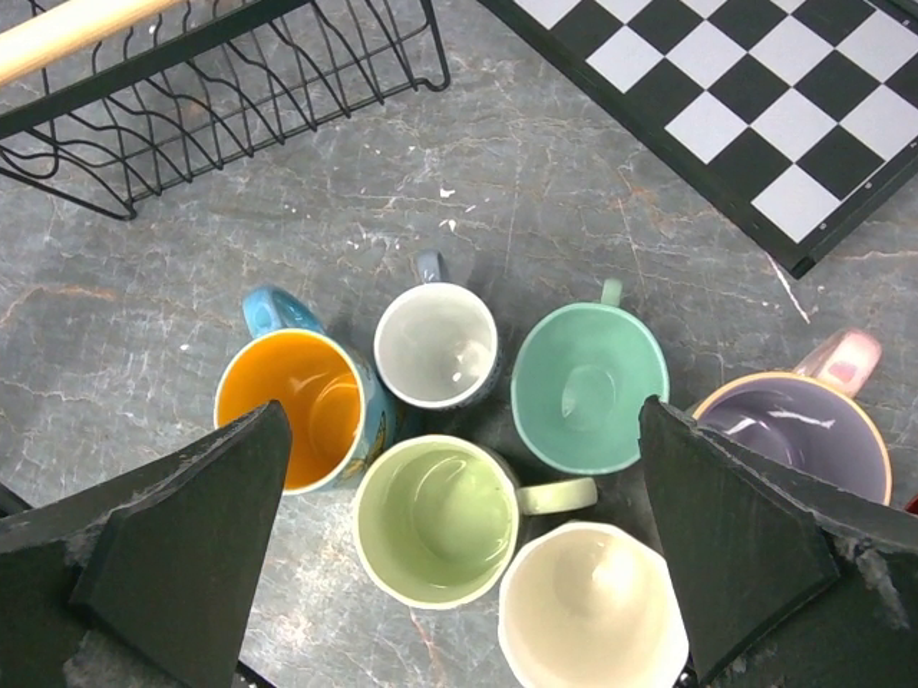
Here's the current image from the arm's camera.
If the white cup seen at (x=435, y=333) and the green cup seen at (x=591, y=364) swapped places, which way would the green cup seen at (x=591, y=364) have to move across the image, left or right?
Left
Is the gripper's left side, from the camera's view, the side facing the green cup seen at (x=591, y=364)?
No
